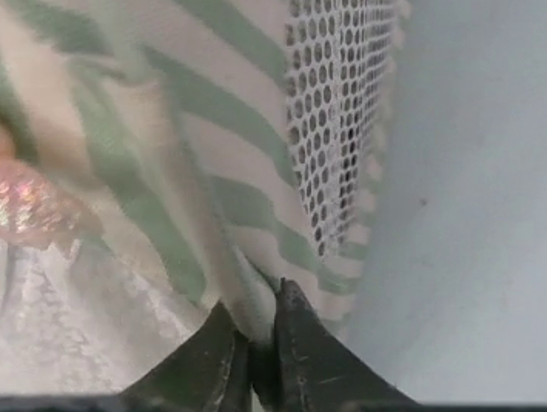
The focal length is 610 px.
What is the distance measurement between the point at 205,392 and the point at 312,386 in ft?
0.047

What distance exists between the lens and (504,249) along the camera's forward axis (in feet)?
1.114

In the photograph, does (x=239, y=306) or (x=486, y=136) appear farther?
(x=486, y=136)

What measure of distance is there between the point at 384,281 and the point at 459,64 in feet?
0.454

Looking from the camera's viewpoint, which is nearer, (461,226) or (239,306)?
(239,306)

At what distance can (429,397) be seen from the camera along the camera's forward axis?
32.6 cm

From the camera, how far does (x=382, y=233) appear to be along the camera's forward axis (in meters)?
0.346

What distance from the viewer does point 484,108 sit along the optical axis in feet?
1.171

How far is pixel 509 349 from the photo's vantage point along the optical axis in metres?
0.328

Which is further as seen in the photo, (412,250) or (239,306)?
(412,250)

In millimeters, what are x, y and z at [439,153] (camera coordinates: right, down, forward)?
(97, -30, 353)

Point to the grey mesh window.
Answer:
(347, 36)

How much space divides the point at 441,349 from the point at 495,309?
0.123ft

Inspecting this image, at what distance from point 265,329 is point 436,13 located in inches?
12.18

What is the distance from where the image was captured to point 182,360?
0.302ft

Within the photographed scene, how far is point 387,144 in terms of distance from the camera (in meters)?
0.349

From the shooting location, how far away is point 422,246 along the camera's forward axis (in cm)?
34.3

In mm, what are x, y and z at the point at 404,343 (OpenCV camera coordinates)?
(73, 76, 333)
